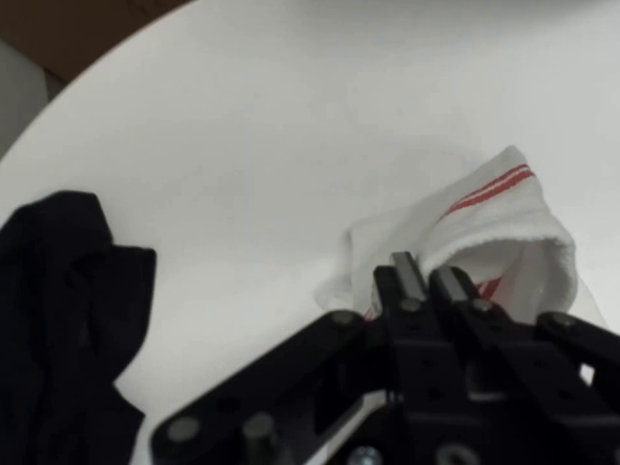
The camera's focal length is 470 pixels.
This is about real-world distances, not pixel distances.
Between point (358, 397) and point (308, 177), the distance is 35.5 centimeters.
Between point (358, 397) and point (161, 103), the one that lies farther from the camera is point (161, 103).
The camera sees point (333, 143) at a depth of 46.8 centimeters.
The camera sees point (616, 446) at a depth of 7.3 centimeters.
